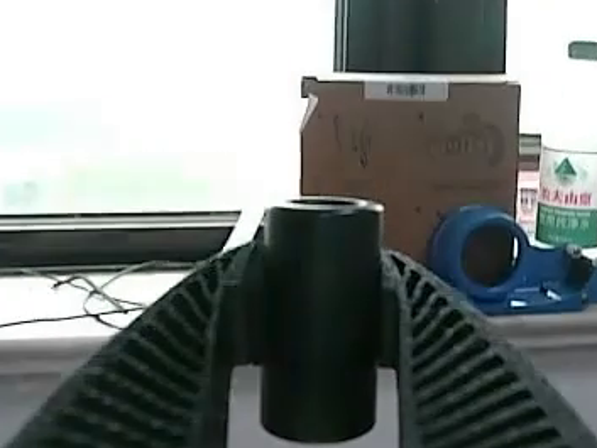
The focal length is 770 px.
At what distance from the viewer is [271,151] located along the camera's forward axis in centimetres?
87.0

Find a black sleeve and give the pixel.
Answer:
(317,338)

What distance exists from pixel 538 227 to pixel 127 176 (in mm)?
440

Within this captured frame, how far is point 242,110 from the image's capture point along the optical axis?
33.93 inches

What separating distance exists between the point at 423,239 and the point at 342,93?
13.9 cm

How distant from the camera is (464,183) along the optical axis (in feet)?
2.094

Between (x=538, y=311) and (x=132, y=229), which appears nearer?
(x=538, y=311)

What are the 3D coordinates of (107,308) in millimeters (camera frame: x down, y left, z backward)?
(66, 151, -629)

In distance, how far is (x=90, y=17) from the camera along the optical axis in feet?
2.732

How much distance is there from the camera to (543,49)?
2.945 feet

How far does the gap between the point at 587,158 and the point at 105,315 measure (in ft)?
1.420

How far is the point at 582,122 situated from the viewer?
2.214 feet

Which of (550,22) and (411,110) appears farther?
(550,22)

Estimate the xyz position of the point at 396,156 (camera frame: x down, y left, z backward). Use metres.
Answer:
(-0.055, -0.081, -0.628)

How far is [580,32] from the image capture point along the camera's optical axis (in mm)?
899

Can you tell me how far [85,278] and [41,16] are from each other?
11.98 inches

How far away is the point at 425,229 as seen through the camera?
640 mm

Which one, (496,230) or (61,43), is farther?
(61,43)
